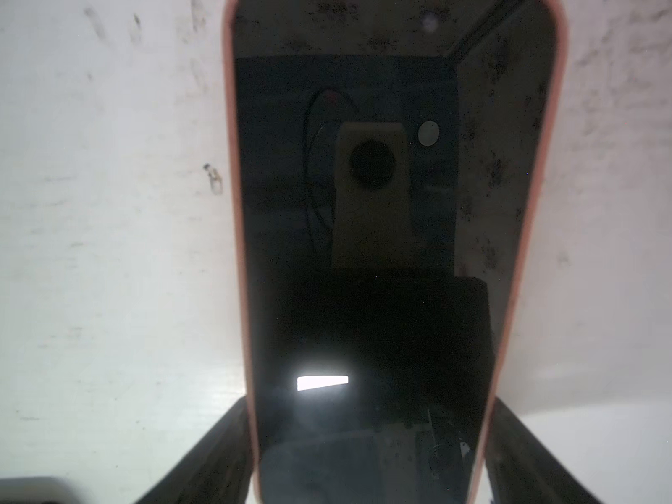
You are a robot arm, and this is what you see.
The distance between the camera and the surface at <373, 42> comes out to 7.0 cm.
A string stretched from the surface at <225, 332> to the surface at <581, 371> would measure 11.8 cm.
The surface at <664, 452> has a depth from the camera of 8.6 cm.
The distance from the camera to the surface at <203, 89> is 8.1 cm.
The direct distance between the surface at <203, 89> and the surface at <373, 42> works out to 4.8 cm.
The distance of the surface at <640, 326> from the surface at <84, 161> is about 17.4 cm.
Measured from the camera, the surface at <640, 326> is 7.7 cm away.
